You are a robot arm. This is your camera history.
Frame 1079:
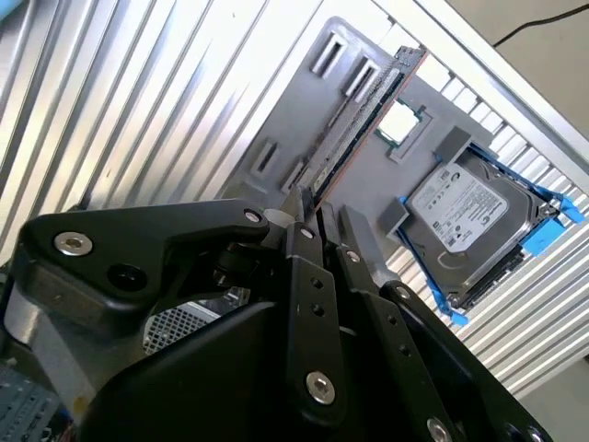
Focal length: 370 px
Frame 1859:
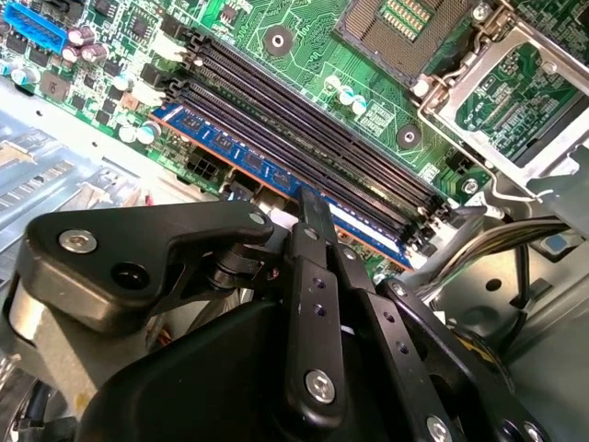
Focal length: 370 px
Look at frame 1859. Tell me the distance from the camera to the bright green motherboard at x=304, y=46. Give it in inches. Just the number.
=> 6.2
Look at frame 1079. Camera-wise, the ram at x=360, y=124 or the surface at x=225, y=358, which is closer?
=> surface at x=225, y=358
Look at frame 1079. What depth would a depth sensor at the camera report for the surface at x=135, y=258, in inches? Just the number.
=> 2.8
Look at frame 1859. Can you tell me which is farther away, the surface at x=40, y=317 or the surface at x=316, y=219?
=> surface at x=316, y=219
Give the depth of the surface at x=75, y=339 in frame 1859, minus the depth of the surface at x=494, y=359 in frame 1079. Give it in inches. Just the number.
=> -18.4
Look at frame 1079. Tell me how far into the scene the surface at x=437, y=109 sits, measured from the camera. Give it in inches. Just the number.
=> 13.9
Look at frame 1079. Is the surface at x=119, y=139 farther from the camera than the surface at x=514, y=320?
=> no
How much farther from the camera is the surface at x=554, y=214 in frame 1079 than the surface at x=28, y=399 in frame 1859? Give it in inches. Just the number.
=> 3.8
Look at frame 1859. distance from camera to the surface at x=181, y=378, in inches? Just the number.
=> 2.4
